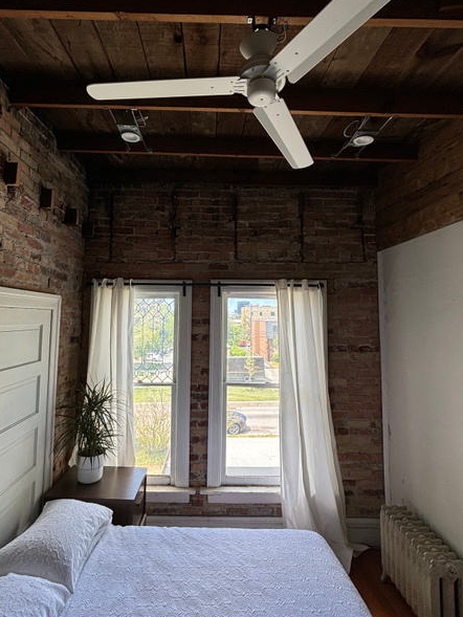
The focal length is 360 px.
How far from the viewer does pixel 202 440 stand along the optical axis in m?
3.23

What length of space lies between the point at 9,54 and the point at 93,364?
2.20 metres

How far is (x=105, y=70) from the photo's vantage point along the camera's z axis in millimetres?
1822

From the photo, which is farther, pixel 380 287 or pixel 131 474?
pixel 380 287

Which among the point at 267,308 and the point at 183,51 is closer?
the point at 183,51

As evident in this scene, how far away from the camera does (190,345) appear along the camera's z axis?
3.24 metres

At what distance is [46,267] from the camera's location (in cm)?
241

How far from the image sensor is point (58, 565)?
1.70 meters

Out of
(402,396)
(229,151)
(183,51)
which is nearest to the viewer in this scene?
(183,51)

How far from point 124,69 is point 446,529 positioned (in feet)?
11.0

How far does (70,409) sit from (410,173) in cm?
324

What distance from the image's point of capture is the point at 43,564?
1.69m

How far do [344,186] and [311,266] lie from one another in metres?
0.78

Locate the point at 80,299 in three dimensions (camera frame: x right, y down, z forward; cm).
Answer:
(-133, -9, 311)

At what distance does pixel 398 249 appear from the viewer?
302 centimetres

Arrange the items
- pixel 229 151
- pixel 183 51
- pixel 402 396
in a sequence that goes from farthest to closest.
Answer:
pixel 402 396 > pixel 229 151 > pixel 183 51

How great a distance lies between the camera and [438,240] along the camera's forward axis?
2508 millimetres

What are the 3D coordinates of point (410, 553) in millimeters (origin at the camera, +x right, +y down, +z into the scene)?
(1134, 1560, 2505)

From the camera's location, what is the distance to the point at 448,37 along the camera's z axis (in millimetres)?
1637

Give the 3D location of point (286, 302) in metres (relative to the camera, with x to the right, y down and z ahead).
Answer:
(0.47, -0.06, 3.22)

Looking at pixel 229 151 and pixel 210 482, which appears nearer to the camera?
pixel 229 151

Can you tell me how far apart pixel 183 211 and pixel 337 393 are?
2.13 meters

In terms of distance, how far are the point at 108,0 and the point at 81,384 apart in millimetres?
2745
